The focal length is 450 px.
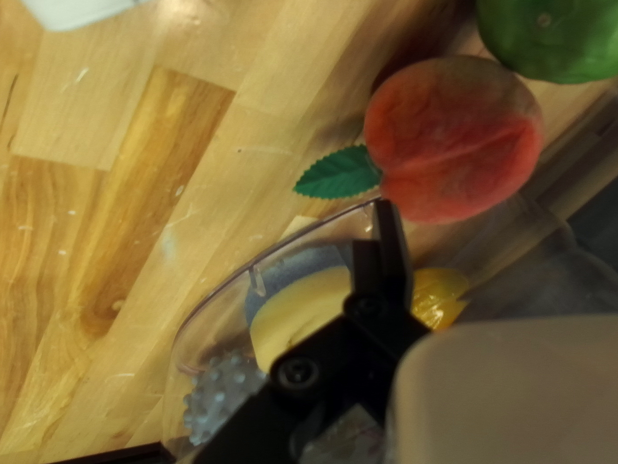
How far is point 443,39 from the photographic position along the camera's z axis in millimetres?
211

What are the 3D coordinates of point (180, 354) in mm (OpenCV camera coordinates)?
(-93, 89, 338)

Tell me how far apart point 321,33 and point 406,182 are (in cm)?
7.0

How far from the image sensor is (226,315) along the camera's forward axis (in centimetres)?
32.1

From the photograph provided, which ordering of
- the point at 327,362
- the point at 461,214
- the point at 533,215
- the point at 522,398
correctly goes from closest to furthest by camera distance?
the point at 522,398
the point at 327,362
the point at 461,214
the point at 533,215

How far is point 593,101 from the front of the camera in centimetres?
29.6

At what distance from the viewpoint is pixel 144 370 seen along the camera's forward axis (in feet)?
1.132

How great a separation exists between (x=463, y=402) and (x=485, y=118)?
0.132 m

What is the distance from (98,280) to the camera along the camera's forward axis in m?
0.250

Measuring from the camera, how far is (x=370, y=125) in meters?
0.198

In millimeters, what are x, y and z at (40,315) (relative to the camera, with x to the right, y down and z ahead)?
(-145, 45, 255)

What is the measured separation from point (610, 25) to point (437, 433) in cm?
15.8

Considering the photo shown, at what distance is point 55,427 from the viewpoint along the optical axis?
361mm

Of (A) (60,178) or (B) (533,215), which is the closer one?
(A) (60,178)

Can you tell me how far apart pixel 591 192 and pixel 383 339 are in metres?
0.396

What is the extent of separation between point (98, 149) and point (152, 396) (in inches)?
10.23

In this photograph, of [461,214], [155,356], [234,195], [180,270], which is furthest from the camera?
[155,356]

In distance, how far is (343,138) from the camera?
0.236 m

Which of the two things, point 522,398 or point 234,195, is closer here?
point 522,398

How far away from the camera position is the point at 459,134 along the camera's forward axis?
173 mm

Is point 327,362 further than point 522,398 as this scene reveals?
Yes

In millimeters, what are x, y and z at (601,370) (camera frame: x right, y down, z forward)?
(44, 21, 67)

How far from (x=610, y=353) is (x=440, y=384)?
0.028 m
